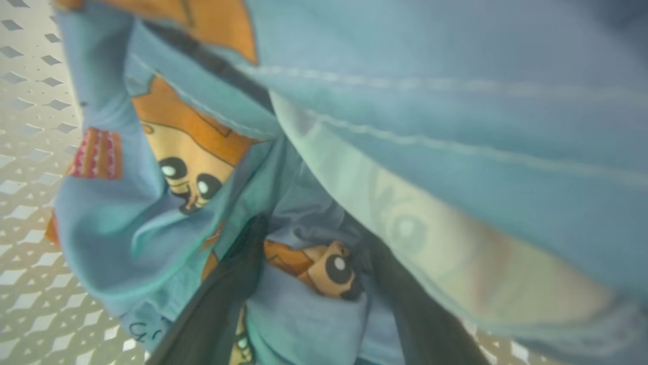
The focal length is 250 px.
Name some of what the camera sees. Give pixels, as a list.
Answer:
- clothes [455,101]

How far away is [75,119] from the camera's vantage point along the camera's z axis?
13.3 centimetres

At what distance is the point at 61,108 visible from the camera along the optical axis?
126 mm
